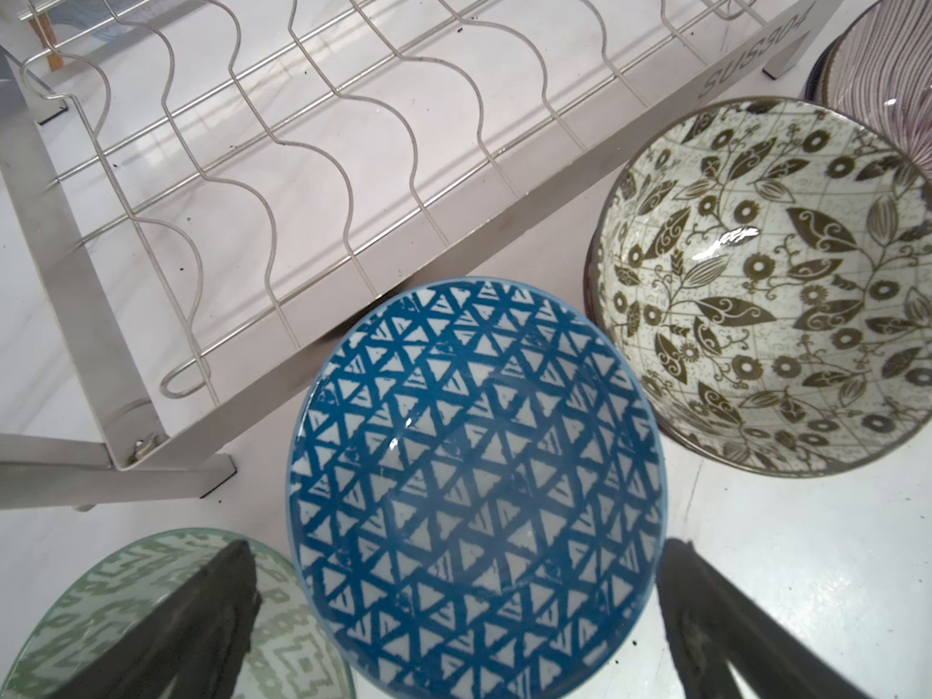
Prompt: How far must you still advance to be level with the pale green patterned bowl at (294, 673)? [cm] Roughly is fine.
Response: ~3 cm

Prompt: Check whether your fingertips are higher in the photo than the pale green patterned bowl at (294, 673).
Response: Yes

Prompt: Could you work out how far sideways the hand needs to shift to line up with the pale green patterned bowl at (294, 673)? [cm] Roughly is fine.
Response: Left: 7 cm

